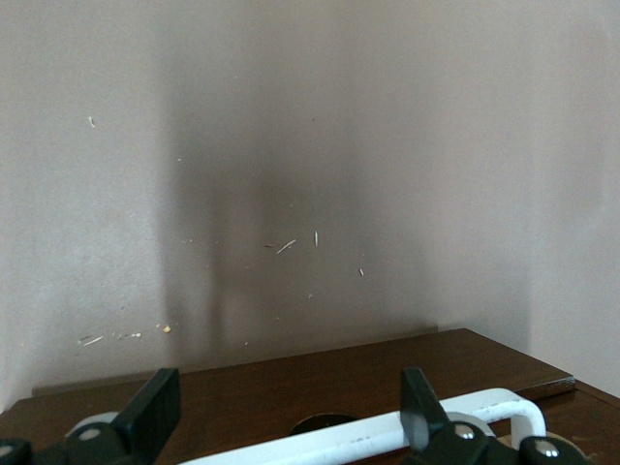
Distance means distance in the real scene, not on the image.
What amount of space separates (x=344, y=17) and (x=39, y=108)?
21.6cm

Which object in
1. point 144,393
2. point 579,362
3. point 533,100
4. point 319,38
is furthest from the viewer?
point 579,362

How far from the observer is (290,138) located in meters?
0.28

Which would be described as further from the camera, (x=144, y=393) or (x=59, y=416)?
(x=59, y=416)

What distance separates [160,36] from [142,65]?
0.02 m

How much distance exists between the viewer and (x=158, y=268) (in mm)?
253

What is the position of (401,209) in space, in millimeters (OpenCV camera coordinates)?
(73, -22, 308)

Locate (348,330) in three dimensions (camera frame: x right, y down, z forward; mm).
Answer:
(28, 75, 300)

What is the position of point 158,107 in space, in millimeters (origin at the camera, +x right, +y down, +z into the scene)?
(-102, -85, 246)

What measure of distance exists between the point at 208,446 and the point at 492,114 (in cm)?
33.1

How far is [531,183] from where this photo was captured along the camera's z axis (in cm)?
34.9

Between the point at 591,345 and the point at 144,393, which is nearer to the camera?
the point at 144,393

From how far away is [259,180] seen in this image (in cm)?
27.0

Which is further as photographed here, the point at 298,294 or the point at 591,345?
the point at 591,345

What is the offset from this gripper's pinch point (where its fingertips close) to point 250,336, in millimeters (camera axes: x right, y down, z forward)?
(-36, 11, 111)

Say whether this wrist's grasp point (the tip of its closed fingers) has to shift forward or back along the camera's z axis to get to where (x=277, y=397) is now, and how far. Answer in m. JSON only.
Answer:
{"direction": "forward", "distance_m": 0.057}

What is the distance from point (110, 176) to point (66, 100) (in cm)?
5.2

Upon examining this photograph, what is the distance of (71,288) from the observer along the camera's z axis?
0.24 m

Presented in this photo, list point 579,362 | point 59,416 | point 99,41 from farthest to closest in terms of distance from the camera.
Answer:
1. point 579,362
2. point 99,41
3. point 59,416

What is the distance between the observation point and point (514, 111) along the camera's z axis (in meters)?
0.34

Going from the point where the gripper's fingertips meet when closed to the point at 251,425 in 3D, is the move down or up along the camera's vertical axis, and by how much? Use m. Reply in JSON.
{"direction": "down", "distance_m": 0.037}

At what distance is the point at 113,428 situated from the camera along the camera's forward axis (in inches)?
4.44

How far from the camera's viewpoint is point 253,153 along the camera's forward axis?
10.54 inches

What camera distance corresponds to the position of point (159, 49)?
0.24 m

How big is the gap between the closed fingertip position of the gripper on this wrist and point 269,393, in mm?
71

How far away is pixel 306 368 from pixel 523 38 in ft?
1.12

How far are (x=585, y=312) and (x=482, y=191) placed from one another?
0.596 feet
